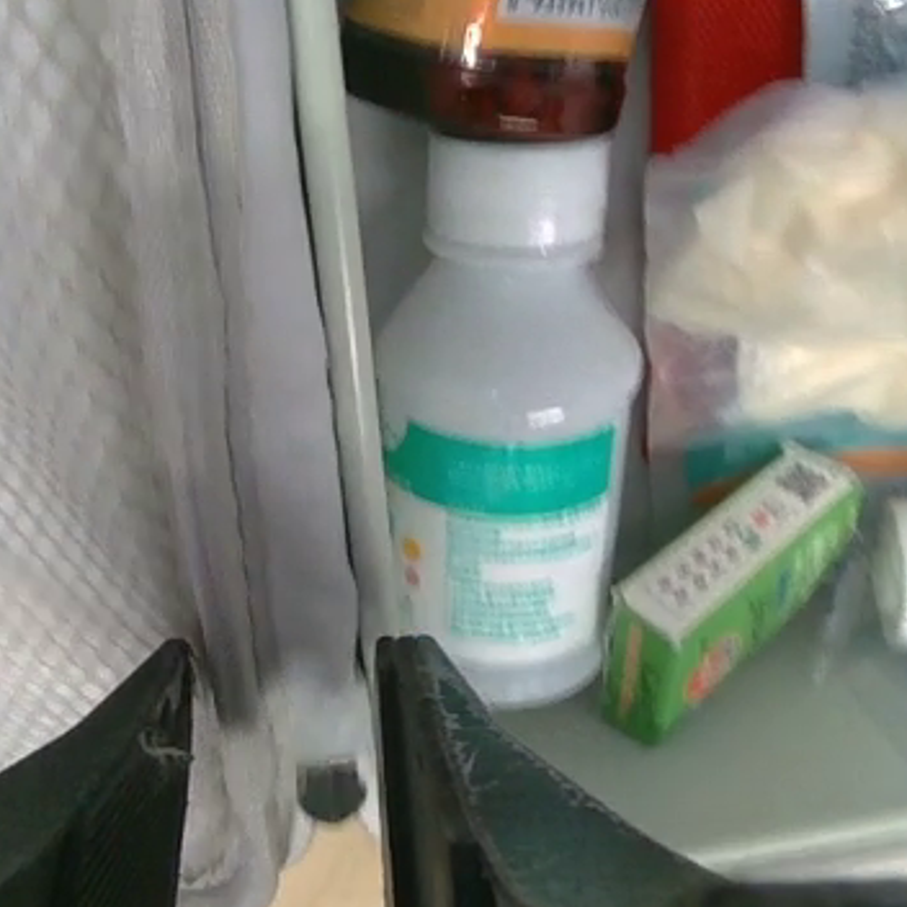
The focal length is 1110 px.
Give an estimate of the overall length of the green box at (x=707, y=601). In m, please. approx. 0.06 meters
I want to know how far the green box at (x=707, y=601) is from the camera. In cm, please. approx. 19 centimeters
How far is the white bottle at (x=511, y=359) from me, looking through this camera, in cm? approx. 18 centimeters
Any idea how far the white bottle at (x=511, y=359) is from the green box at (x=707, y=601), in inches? approx. 2 inches
